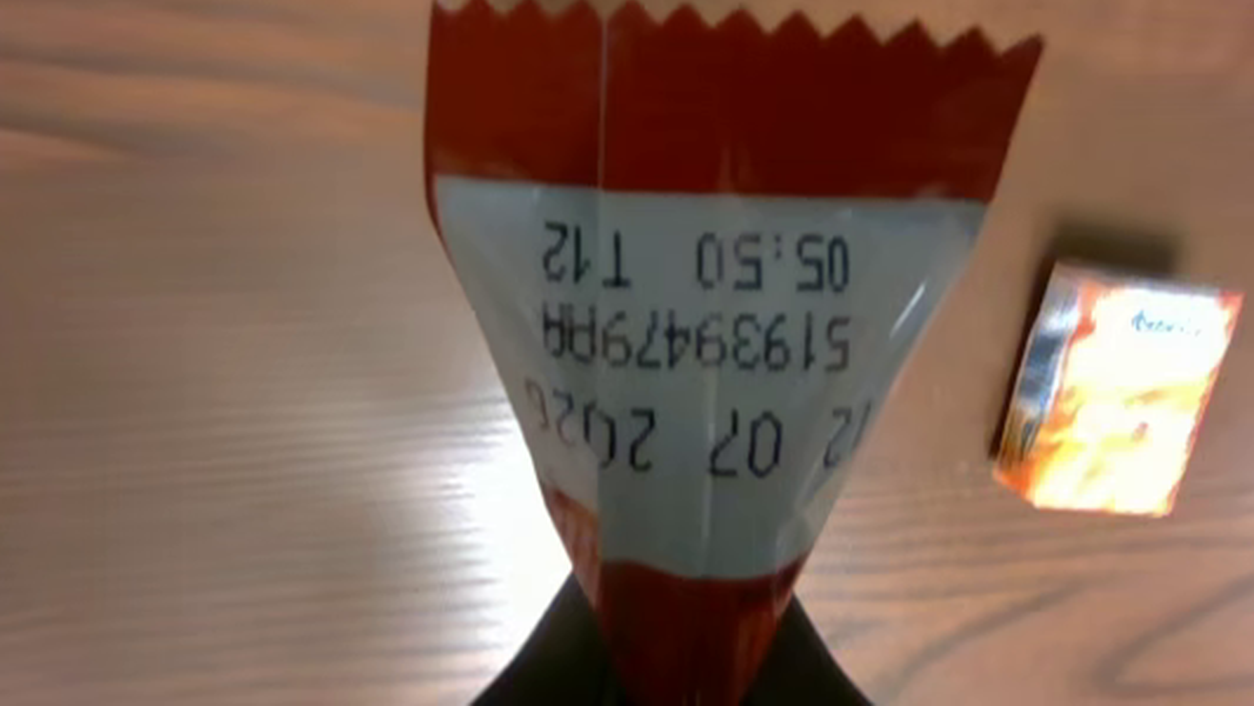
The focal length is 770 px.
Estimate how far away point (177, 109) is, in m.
0.196
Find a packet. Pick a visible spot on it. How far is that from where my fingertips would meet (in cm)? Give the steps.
Where the fingertips would meet: at (660, 553), depth ≈ 9.5 cm
Packet: at (1130, 332), depth ≈ 22.6 cm
Forward = object depth - fingertip depth = 22.6 - 9.5 = 13.1 cm
Right of the fingertips ≈ 13.9 cm
Down from the fingertips ≈ -1.9 cm
Distance = √(forward² + right² + down²) = √(13.1² + 13.9² + (-1.9)²) = 19.2 cm
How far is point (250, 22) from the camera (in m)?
0.194
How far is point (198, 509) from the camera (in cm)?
22.3
